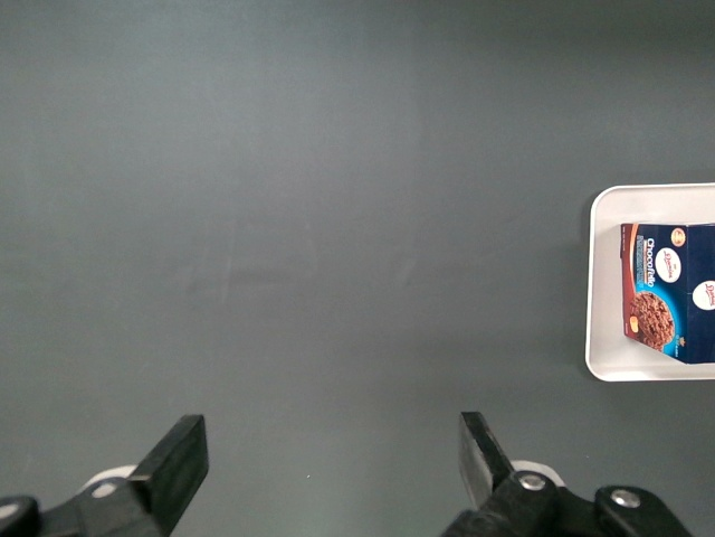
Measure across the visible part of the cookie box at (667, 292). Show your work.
Physical size ≈ 15.2 cm
Opposite edges: (667, 225), (667, 355)
Size in the image = 355 − 225 = 130 px
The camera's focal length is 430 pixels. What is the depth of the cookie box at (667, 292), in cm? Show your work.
Depth = focal length × physical size / size in the image = 430 × 15.2 / 130 = 50.3 cm
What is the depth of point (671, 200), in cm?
57.1
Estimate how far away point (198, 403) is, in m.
0.630
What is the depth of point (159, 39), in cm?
56.5
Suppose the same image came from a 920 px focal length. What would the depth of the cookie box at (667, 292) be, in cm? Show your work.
Depth = focal length × physical size / size in the image = 920 × 15.2 / 130 = 107.6 cm
